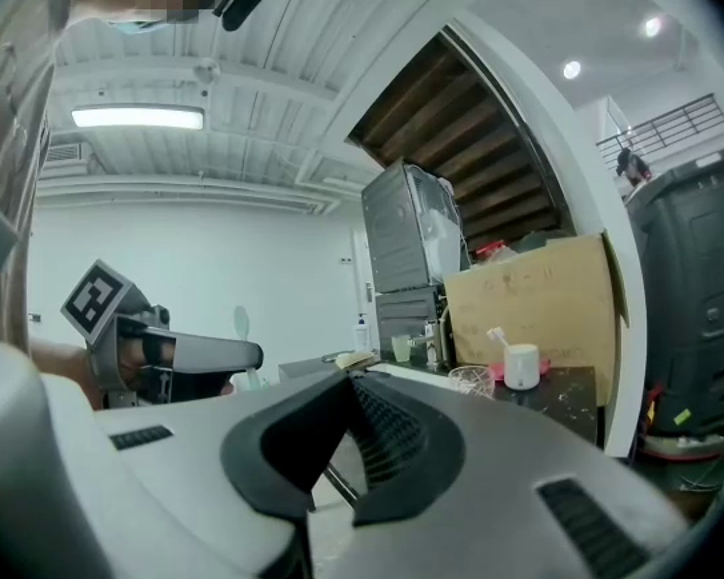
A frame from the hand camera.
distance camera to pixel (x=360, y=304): 302 cm
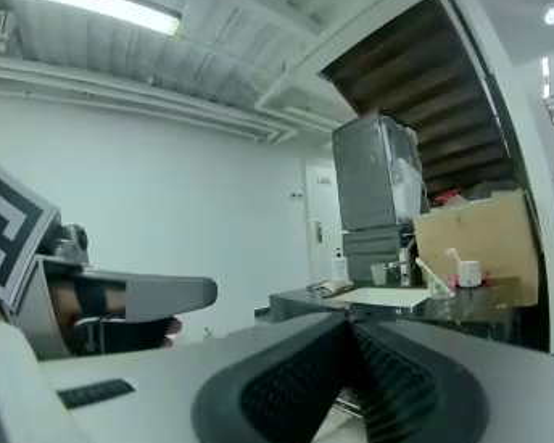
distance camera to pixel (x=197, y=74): 235 cm
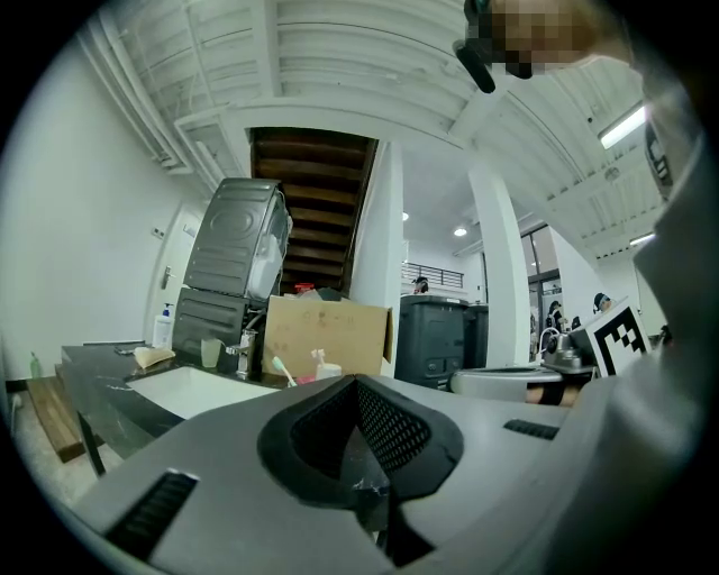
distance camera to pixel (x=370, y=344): 71 cm
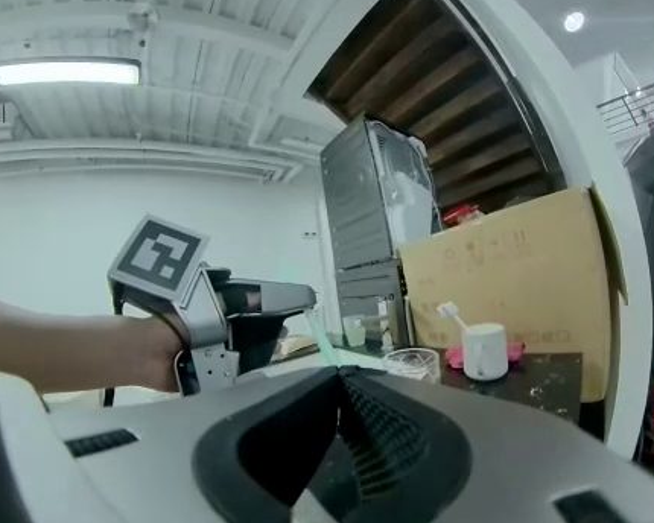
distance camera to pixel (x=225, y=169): 247 cm
